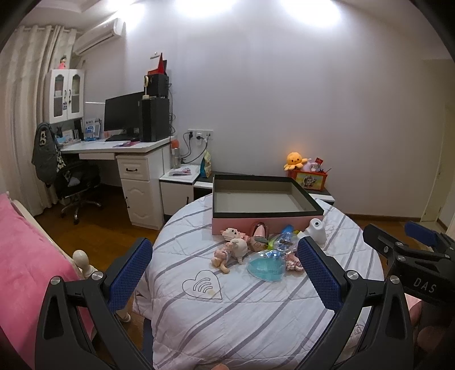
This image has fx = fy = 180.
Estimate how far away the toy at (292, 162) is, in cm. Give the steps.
Physical size ≈ 15.0 cm
Opposite edges: (286, 158), (301, 168)
Apparent size = √((301 − 286)² + (168 − 158)²) = 18 px
Distance = focal length × physical size / apparent size = 180 × 15.0 / 18 = 150.0 cm
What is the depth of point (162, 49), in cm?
128.1
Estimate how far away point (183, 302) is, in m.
0.227
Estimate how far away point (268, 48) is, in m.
1.178
